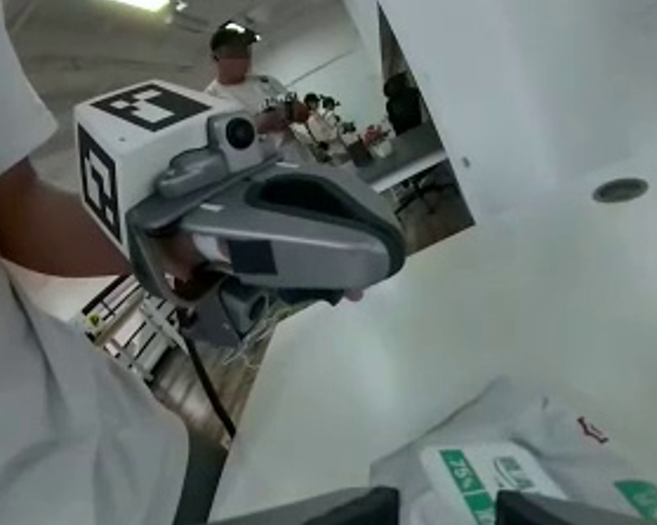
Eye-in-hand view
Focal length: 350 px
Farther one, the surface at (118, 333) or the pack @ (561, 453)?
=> The surface at (118, 333)
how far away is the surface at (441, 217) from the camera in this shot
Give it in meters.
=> About 2.804 meters
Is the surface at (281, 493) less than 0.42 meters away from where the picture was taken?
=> Yes
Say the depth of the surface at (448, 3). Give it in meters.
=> About 0.708 meters
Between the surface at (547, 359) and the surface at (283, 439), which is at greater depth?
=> The surface at (283, 439)
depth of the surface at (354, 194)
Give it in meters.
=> About 0.189 meters
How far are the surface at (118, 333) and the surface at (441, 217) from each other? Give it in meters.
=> About 3.824 meters
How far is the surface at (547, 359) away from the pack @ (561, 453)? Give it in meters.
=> About 0.109 meters
